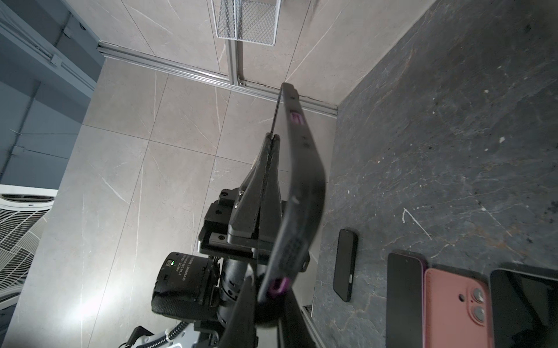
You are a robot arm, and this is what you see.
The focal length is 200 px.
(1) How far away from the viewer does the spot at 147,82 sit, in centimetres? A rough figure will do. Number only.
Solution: 77
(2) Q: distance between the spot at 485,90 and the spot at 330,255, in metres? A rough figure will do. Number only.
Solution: 0.47
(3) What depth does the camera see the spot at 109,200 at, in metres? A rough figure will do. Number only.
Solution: 0.69
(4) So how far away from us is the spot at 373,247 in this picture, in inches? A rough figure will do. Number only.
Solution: 16
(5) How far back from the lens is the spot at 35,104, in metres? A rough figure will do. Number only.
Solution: 2.26
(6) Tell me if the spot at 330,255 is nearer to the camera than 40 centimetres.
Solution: no
